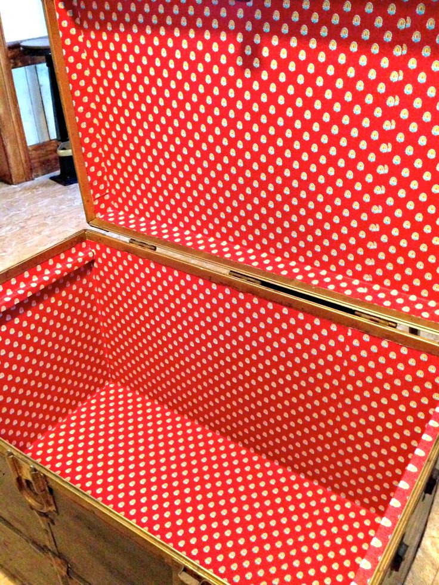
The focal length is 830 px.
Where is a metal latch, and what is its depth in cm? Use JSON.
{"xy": [31, 485], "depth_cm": 125.2}
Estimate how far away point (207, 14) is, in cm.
130.5
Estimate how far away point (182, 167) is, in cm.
149.1
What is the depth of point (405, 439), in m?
1.427
